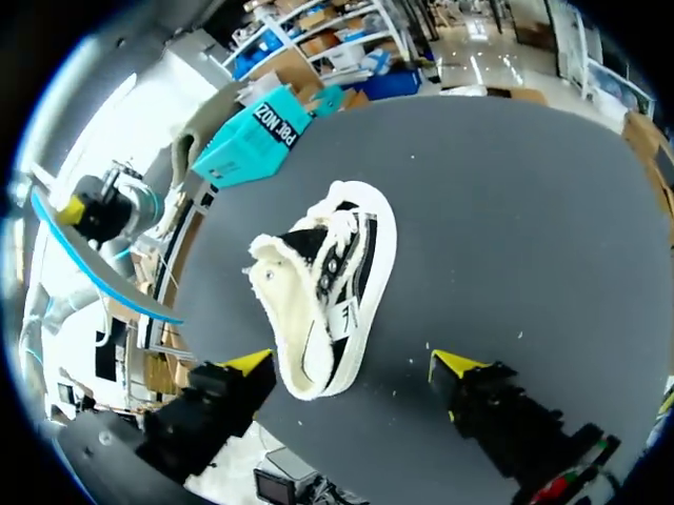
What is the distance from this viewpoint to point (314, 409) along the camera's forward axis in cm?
23.0

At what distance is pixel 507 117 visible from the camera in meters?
0.242

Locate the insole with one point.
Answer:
(105, 280)

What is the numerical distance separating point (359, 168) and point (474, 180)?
0.184 meters

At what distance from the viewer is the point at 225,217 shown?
1.778 feet

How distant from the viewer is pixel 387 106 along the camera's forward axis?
0.388m

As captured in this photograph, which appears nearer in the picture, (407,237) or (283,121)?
(407,237)

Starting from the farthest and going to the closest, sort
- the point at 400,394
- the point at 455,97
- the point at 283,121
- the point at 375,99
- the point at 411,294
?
the point at 375,99 > the point at 283,121 > the point at 455,97 > the point at 411,294 > the point at 400,394

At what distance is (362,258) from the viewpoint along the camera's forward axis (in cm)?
22.2

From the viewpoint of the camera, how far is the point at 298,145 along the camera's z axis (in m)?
0.486

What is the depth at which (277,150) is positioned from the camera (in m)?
0.461

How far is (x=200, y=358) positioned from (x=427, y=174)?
0.567m

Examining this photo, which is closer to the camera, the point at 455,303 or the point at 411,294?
the point at 455,303

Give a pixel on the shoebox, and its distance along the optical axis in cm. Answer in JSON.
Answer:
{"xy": [262, 133], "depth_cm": 41.0}

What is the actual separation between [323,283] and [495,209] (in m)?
0.209

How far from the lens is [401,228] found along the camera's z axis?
26.3 cm

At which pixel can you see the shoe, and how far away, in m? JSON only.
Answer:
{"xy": [328, 284], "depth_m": 0.183}

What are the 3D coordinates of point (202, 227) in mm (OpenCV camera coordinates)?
(-512, -141, 631)

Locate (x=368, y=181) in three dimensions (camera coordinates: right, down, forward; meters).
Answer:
(0.026, -0.133, 0.319)

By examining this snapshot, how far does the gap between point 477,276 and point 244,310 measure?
0.357 meters
